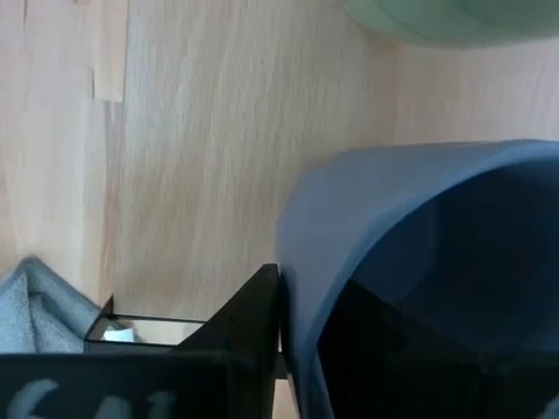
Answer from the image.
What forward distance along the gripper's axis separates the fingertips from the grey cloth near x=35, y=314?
15.3 cm
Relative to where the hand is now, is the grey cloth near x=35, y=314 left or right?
left
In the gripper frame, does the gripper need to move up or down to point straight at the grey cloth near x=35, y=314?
down
